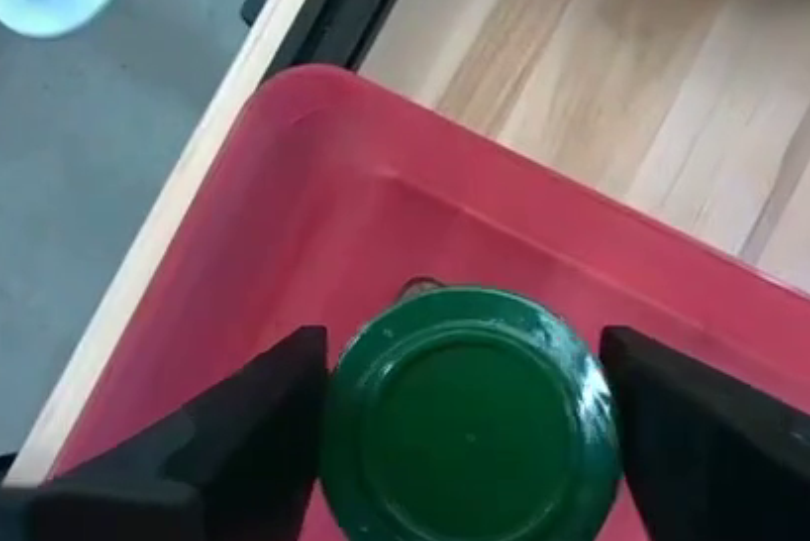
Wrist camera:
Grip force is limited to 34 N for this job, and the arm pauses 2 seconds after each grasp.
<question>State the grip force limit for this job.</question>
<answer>34 N</answer>
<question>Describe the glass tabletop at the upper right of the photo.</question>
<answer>The surface at the upper right is not glass but wood, with light and darker brown strips.</answer>
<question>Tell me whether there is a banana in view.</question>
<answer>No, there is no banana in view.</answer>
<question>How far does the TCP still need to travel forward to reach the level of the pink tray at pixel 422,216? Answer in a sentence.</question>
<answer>Looking down the gripper's axis, the fingertips are behind the pink tray at pixel 422,216 by 4.1 inches.</answer>
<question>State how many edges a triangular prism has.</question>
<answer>Nine edges</answer>
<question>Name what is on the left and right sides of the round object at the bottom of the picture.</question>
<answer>Dark gripper fingers</answer>
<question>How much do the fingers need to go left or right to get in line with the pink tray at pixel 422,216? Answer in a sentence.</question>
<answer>I need to move sideways to line up with the pink tray at pixel 422,216, and the move is 0.2 inches to the left.</answer>
